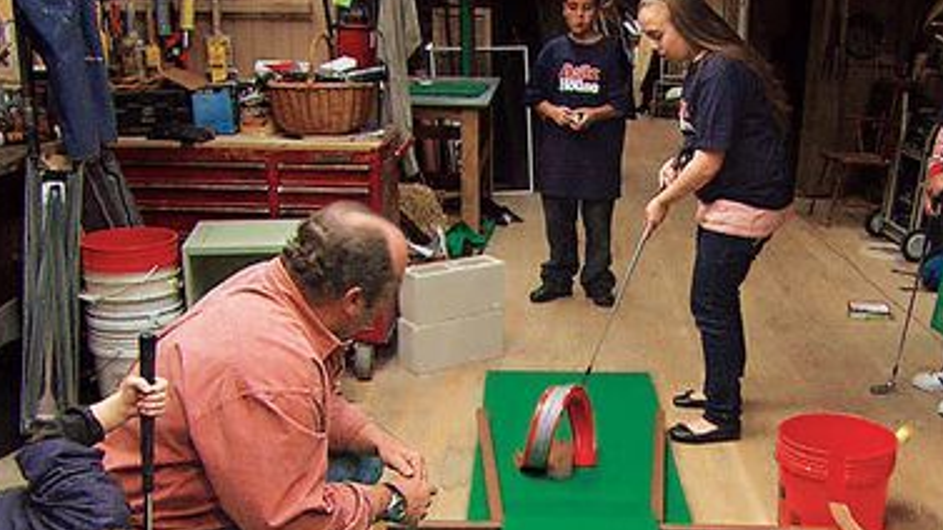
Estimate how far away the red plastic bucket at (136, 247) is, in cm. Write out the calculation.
Endpoints: (80, 253), (180, 246)
Real size ≈ 33.8 cm
Size in pixels = √((180 - 80)² + (253 - 246)²) = 100 px
Focal length ≈ 1060 px
Distance from the camera = focal length × real size / size in pixels = 1060 × 33.8 / 100 = 358.3 cm
